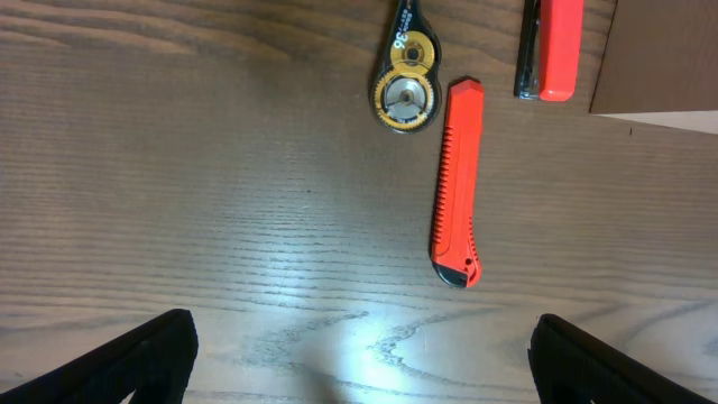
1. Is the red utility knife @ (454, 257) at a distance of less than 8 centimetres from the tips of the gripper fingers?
no
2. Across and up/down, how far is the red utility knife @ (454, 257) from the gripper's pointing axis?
right 6.8 centimetres, down 8.0 centimetres
